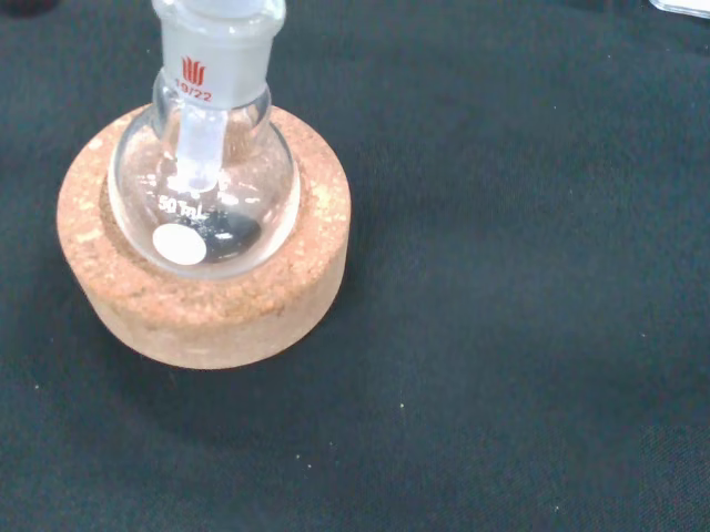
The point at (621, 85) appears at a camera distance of 34.3 centimetres.
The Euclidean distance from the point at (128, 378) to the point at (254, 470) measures 5.7 centimetres.
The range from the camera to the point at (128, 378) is 24.5 centimetres.
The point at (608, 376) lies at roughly 26.0 centimetres from the camera.
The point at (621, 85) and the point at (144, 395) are 26.8 centimetres apart.
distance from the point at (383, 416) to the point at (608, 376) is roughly 8.8 centimetres
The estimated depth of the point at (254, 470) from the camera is 23.2 centimetres.
